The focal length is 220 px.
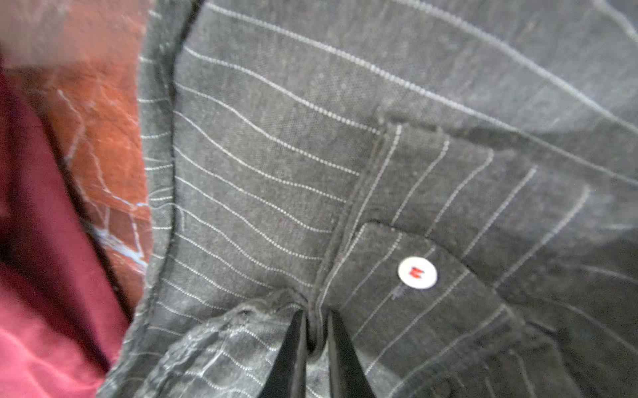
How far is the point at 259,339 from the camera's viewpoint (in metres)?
0.098

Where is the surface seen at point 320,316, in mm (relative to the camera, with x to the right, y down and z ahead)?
(1, 44, 88)

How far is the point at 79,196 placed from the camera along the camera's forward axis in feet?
0.365

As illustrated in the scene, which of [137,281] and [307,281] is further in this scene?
[137,281]

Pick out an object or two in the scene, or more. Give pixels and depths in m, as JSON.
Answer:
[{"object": "white button", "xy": [417, 272], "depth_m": 0.075}]

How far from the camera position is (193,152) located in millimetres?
84

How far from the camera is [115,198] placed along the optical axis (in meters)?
0.107

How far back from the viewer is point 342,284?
8.3 cm

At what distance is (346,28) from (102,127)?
4.39 inches

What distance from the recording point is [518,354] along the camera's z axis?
7.0cm

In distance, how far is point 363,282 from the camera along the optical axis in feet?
0.264

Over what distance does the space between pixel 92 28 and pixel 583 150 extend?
173 mm

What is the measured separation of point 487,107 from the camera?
6.1 cm

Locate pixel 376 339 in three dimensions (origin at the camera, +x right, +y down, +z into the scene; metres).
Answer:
(0.023, 0.051, 0.086)

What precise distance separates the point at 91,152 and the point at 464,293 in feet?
0.536

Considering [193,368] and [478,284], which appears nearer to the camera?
[478,284]

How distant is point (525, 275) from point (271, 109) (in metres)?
0.094

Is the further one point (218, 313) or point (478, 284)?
point (218, 313)
